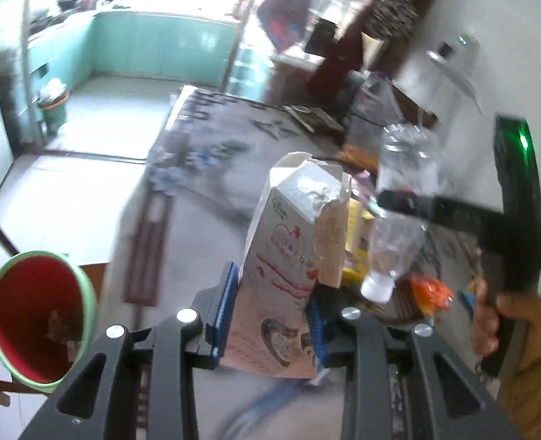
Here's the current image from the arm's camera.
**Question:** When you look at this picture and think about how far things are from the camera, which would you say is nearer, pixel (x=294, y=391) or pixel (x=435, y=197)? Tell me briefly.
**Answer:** Pixel (x=435, y=197) is nearer the lens.

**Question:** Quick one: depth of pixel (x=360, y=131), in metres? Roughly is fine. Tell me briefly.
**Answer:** Roughly 0.58 m.

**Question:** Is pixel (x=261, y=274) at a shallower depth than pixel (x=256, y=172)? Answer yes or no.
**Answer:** Yes

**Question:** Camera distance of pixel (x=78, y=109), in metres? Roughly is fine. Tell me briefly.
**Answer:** Somewhere near 1.42 m.

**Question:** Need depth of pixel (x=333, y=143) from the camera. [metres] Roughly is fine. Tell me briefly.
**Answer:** 0.66 m or so.

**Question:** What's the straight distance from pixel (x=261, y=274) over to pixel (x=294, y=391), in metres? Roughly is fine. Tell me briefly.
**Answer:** Around 0.23 m.

